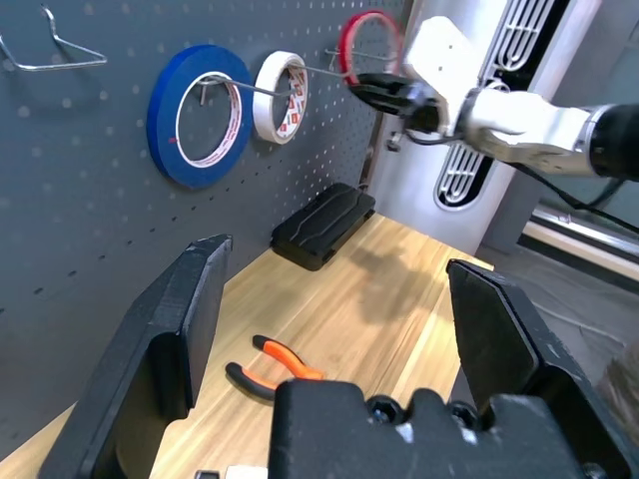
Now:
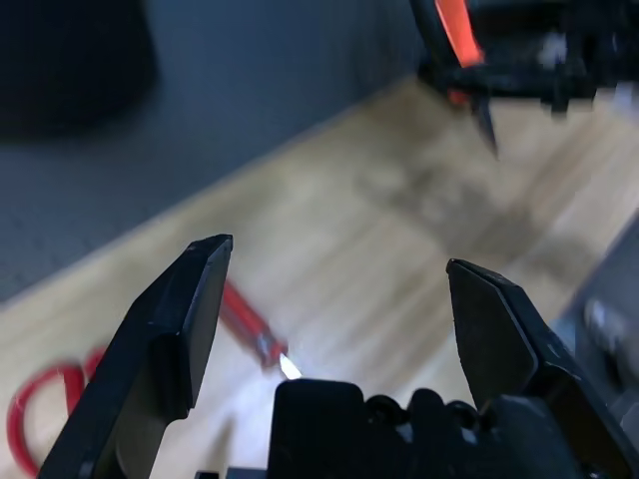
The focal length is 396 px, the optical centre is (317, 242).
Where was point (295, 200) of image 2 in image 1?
hidden
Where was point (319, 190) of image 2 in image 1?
[206, 383]
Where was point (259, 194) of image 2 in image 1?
hidden
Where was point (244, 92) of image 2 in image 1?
[118, 313]
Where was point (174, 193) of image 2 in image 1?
[46, 424]
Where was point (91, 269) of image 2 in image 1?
out of view
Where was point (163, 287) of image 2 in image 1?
on the gripper
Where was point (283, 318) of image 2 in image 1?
out of view
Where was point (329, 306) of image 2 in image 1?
out of view
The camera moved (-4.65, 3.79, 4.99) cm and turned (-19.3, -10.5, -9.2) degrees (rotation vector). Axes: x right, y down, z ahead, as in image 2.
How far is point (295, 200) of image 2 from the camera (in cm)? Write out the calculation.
Match in image 1: hidden, so can't triangulate
Depth ≈ 36.9 cm
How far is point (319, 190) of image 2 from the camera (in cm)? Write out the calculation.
Match in image 1: (206, 383)
Lens distortion: small
Without the rotation = (206, 383) rotated by (19.3, 10.5, 9.2) degrees = (276, 230)
Shift in x = 276 - 319 = -43 px
Pixels from centre = 276 - 317 = -41 px
Depth = (focal length * move right - pixels from centre * move ahead) / shift = (396 * (-4.65) - (-41) * 4.99) / (-43) = (-1841.4 - (-204.59)) / (-43) = -1636.81 / (-43) = 38.1 cm
